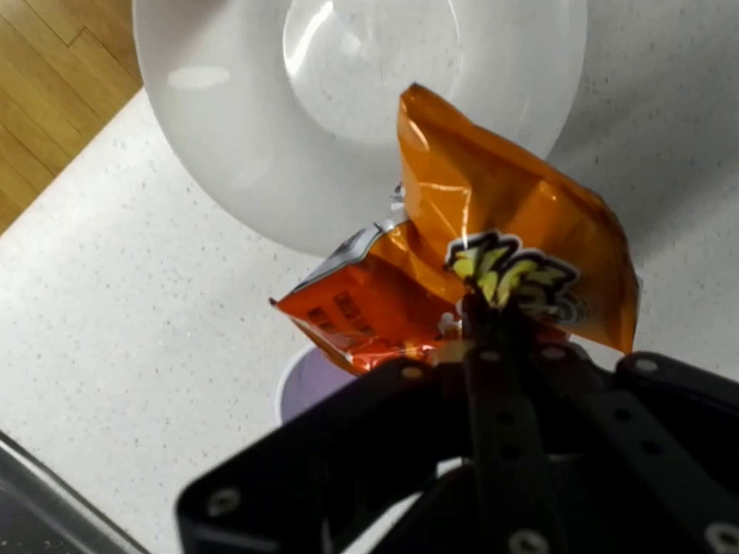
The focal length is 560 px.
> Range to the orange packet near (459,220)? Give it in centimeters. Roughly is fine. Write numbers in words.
fourteen centimetres
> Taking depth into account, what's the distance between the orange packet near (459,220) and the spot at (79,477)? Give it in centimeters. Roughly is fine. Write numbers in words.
forty-three centimetres
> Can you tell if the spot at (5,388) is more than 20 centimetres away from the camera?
yes
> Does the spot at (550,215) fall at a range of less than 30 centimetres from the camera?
yes
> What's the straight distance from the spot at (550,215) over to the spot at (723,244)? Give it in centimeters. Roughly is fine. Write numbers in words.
twenty-eight centimetres
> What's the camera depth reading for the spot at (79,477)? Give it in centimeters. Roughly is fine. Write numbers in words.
forty-five centimetres
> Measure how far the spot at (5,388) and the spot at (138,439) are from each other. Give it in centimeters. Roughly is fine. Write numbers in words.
ten centimetres
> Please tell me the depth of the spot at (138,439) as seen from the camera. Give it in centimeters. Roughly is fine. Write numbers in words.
forty-four centimetres
